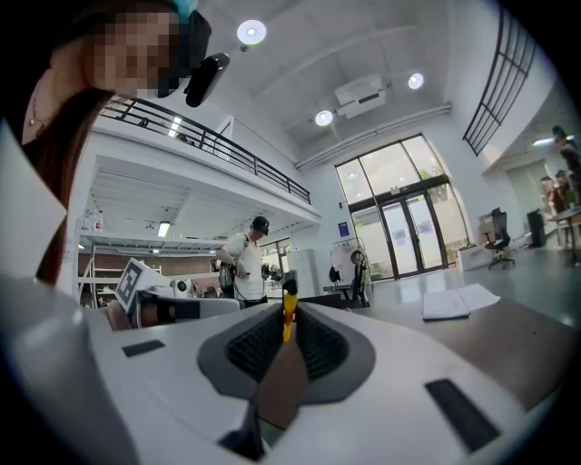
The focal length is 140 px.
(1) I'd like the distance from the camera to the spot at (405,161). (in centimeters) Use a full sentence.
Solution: The spot at (405,161) appears at a camera distance of 329.4 cm.
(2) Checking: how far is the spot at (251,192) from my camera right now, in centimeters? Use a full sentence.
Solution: The spot at (251,192) lies at roughly 230.7 cm from the camera.
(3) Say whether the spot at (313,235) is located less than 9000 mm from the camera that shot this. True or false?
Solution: True
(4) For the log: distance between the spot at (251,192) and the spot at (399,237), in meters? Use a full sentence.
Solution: The direct distance between the spot at (251,192) and the spot at (399,237) works out to 4.038 m.
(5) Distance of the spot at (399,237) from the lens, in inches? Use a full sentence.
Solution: From the viewpoint of this photo, the spot at (399,237) is 132.2 in away.
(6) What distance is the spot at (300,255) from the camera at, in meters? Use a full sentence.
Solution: Along the camera's viewing axis, the spot at (300,255) is 4.375 m out.
